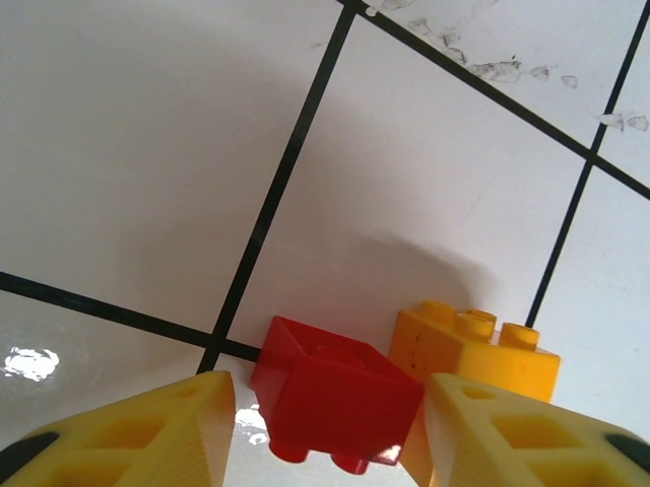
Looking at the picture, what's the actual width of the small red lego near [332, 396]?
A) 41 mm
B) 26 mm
A) 41 mm

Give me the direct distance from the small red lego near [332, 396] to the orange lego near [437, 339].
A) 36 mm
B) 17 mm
A) 36 mm

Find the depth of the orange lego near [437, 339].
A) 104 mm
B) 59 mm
A) 104 mm

